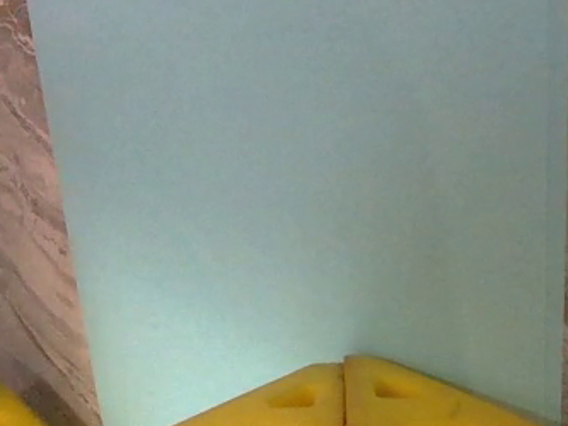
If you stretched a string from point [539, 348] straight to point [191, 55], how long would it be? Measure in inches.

approx. 2.5in

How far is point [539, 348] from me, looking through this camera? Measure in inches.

approx. 3.0in

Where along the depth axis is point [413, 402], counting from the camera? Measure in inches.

approx. 3.1in

